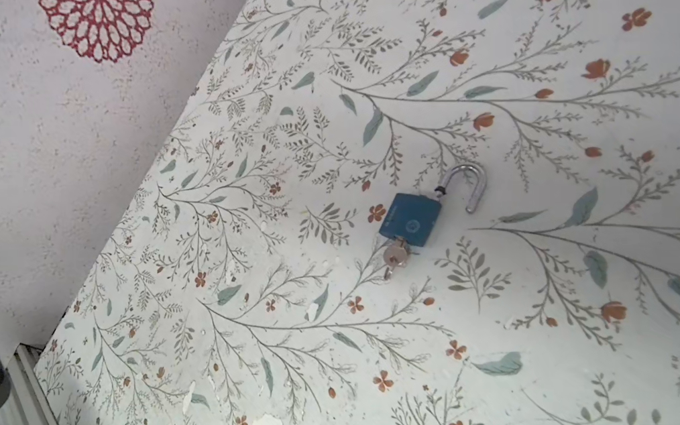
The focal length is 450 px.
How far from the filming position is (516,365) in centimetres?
31.2

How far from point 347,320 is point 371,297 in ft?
0.086

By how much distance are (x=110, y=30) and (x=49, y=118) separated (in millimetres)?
154

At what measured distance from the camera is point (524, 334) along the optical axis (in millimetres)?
319

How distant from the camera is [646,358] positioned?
28.9 centimetres

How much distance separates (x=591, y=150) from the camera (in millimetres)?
359

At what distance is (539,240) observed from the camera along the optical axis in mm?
344

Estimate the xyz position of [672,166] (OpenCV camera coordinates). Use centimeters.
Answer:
(19.2, -2.3, 33.2)

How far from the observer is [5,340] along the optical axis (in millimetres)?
595

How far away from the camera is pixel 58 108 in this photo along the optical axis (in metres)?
0.594

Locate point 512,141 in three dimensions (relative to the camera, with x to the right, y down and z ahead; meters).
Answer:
(0.123, -0.048, 0.389)

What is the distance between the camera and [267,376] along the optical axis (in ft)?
1.266

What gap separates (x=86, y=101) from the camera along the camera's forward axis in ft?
2.046

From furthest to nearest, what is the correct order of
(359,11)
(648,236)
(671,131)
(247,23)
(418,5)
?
(247,23) → (359,11) → (418,5) → (671,131) → (648,236)

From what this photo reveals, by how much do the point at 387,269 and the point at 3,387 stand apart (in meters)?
0.289

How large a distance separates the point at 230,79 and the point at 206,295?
31.1cm

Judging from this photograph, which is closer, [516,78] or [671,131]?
[671,131]

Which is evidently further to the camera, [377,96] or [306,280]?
[377,96]

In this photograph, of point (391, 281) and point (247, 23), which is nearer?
point (391, 281)

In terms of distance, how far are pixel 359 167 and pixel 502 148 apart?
0.118 metres

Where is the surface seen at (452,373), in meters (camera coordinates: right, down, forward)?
(0.073, 0.103, 0.326)

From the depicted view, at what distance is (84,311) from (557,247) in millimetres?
557

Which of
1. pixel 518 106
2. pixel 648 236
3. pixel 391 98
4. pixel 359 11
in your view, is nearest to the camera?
pixel 648 236
